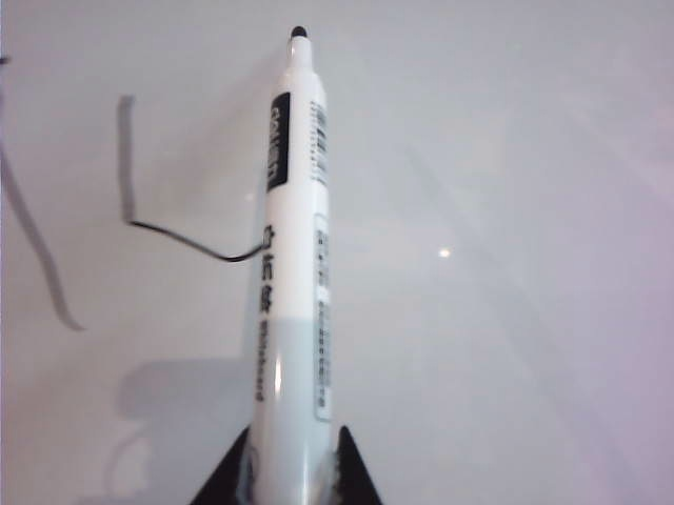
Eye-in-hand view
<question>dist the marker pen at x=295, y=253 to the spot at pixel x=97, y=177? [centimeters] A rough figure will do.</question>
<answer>about 16 cm</answer>
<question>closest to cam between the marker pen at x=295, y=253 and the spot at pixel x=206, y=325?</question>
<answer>the marker pen at x=295, y=253</answer>
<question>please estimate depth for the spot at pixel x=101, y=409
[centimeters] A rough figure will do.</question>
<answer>about 28 cm</answer>
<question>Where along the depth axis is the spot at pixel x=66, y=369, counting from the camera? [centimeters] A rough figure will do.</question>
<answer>about 27 cm</answer>
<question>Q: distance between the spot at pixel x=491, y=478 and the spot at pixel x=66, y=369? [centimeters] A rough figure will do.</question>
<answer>about 24 cm</answer>
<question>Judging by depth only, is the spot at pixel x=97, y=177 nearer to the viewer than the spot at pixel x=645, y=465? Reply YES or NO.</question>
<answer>YES</answer>
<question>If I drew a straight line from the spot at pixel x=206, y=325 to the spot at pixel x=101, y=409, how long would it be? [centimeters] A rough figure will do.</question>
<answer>about 9 cm</answer>
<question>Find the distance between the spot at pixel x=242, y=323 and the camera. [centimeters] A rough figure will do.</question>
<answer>about 24 cm</answer>
